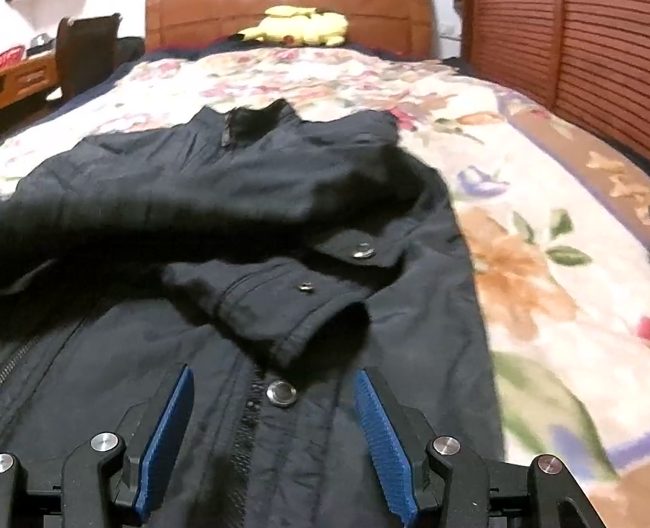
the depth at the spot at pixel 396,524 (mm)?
Looks like 111 mm.
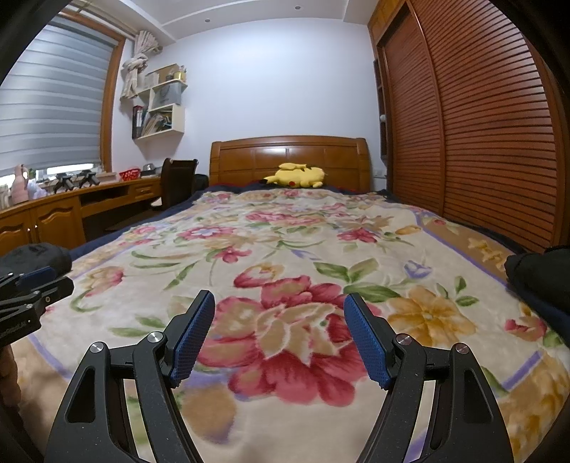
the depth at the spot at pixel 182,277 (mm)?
Looks like 435 mm.
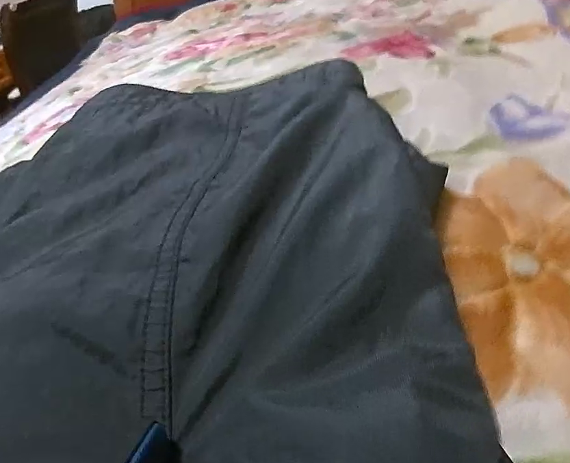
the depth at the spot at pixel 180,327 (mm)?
Looks like 139 mm.
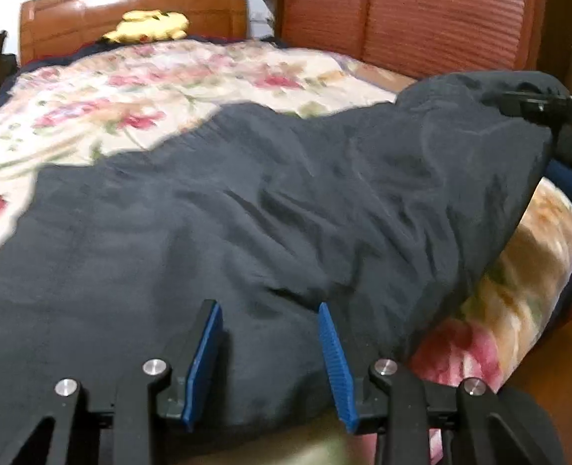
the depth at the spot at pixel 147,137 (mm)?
Looks like 432 mm.
